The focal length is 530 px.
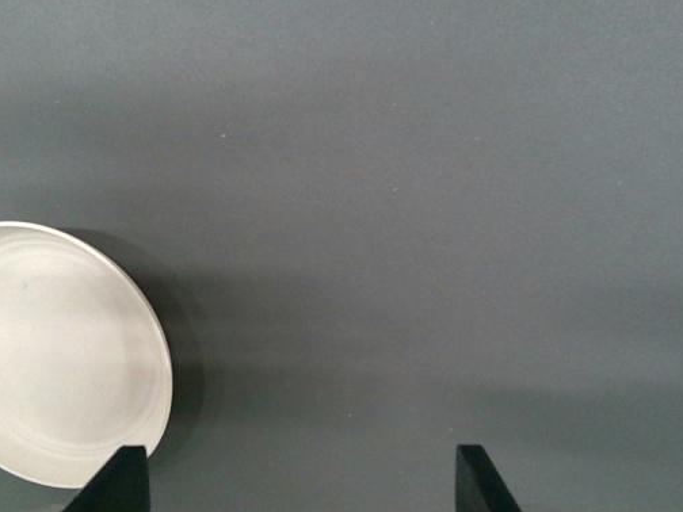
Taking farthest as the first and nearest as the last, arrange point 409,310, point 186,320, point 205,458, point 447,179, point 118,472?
point 205,458, point 186,320, point 409,310, point 447,179, point 118,472

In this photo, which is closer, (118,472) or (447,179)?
(118,472)

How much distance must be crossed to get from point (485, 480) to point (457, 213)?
0.207m

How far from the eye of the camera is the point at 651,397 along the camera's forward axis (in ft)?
1.061

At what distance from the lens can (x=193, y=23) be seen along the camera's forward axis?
30.9 centimetres

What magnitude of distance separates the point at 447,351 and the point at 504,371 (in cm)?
3.8

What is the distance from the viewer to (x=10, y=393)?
38.0 centimetres

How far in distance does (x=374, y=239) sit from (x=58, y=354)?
243 mm

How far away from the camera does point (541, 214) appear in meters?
0.307

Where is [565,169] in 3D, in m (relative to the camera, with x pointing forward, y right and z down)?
(0.300, 0.126, -0.048)

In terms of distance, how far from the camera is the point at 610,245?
30.6 cm

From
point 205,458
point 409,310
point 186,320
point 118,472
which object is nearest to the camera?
point 118,472

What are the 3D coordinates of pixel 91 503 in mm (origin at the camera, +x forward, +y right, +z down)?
(116, -58, 57)

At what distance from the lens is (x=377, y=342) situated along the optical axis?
0.340 metres

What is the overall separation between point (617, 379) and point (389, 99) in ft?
0.721

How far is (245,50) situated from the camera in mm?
309

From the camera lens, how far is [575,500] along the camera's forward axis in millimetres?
347

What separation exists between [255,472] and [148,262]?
0.561 ft

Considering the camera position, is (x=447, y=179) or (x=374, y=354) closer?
(x=447, y=179)

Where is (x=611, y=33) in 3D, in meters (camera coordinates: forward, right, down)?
(0.281, 0.141, -0.116)

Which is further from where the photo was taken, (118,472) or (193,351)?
(193,351)

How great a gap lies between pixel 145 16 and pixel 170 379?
22.8 centimetres

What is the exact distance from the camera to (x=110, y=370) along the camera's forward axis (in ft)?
1.203
